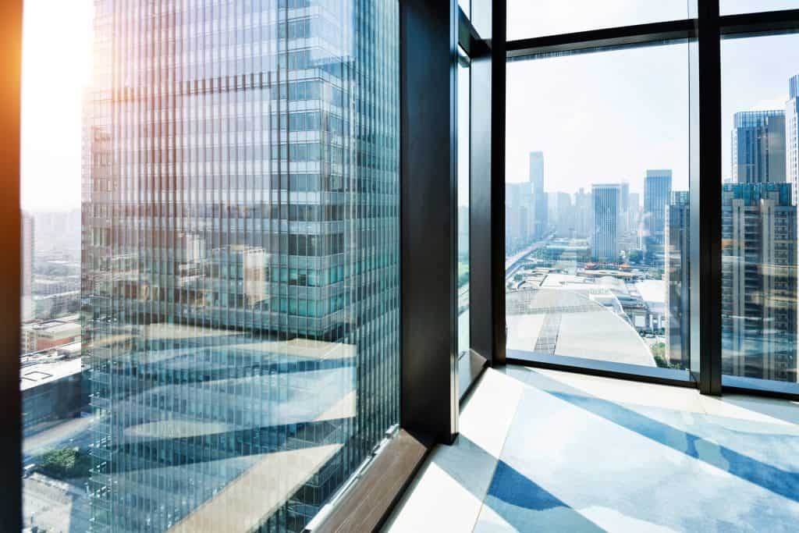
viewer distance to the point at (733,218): 4.35 metres.
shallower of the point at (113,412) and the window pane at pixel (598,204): The point at (113,412).
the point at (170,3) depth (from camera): 1.87 metres.
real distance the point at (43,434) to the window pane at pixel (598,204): 4.32 metres.
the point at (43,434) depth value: 1.60 metres.
